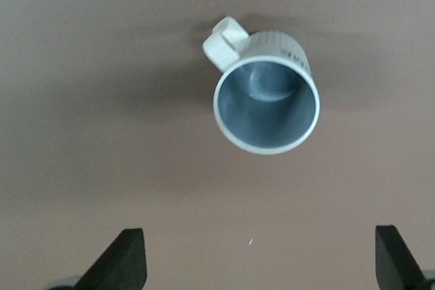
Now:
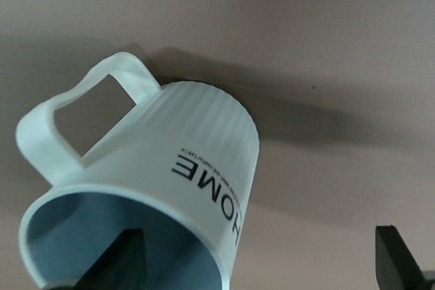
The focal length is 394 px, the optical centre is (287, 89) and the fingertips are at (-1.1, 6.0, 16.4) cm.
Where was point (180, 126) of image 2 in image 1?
[273, 42]
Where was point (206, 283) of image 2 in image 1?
[310, 106]
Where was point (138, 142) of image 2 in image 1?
[258, 47]
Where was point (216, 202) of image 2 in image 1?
[303, 67]
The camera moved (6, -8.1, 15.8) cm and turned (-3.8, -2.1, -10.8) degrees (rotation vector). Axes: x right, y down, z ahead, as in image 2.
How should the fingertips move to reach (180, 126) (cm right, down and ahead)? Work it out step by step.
Match in image 1: (273, 42)
Lens distortion: small
Corrected for the turn = (273, 42) rotated by (3.8, 2.1, 10.8) degrees = (299, 15)
Parallax in x = 299 - 180 = 119 px
Pixels from centre = 299 - 287 = 12 px
Depth = (focal length * move right - pixels from centre * move ahead) / parallax = (394 * 6 - 12 * 15.8) / 119 = (2364 - 189.6) / 119 = 2174.4 / 119 = 18.3 cm
Right of the camera = (x - centre x) * depth / focal length = (180 - 287) * 18.3 / 394 = -5.0 cm
Down from the camera = (y - centre y) * depth / focal length = (126 - 89) * 18.3 / 394 = 1.7 cm
From the fingertips = (right, down, depth) - fingertips = (-5.0, 1.7, 18.3) - (-1.1, 6.0, 16.4) = (-3.9, -4.3, 1.9) cm
Is that point where the fingertips would close? no
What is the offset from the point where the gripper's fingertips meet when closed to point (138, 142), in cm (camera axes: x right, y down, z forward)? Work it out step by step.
Match in image 1: (258, 47)
Lens distortion: small
Corrected for the turn = (258, 47) rotated by (3.8, 2.1, 10.8) degrees = (283, 17)
Parallax in x = 283 - 138 = 145 px
Pixels from centre = 283 - 287 = -4 px
Depth = (focal length * move right - pixels from centre * move ahead) / parallax = (394 * 6 - (-4) * 15.8) / 145 = (2364 - (-63.2)) / 145 = 2427.2 / 145 = 16.7 cm
Right of the camera = (x - centre x) * depth / focal length = (138 - 287) * 16.7 / 394 = -6.3 cm
Down from the camera = (y - centre y) * depth / focal length = (142 - 89) * 16.7 / 394 = 2.2 cm
From the fingertips = (right, down, depth) - fingertips = (-6.3, 2.2, 16.7) - (-1.1, 6.0, 16.4) = (-5.2, -3.8, 0.3) cm
Is that point where the fingertips would close? no
